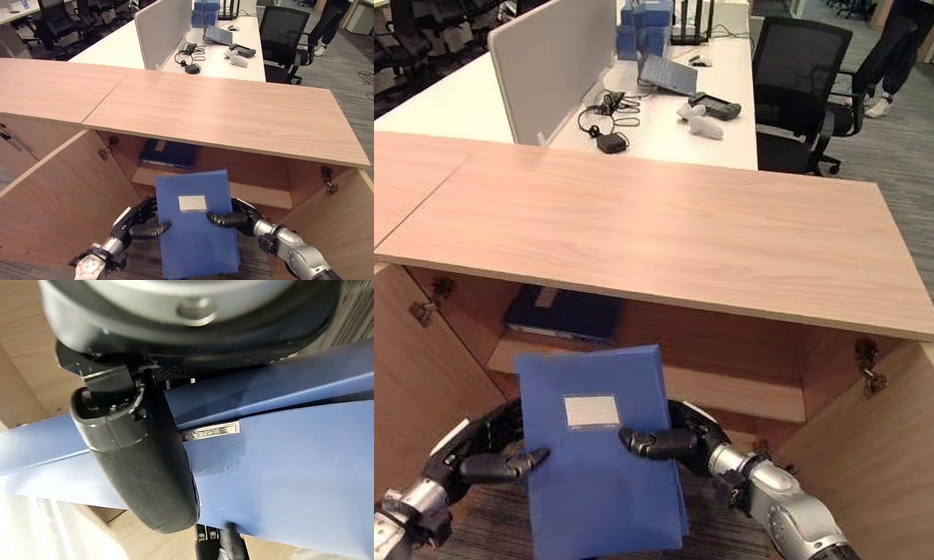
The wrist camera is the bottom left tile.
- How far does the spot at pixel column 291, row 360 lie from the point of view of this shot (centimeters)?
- It's roughly 8.6 cm from the lens.
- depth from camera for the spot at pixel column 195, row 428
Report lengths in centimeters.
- I'd say 8.8 cm.
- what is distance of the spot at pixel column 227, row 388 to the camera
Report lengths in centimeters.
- The camera is 8.8 cm from the spot at pixel column 227, row 388.
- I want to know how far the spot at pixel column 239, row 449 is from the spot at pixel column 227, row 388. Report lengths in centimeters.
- Somewhere around 4.0 cm.
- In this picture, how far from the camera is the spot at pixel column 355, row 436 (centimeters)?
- Close to 8.9 cm.
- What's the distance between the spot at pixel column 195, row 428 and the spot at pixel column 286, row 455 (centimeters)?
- Somewhere around 6.0 cm.
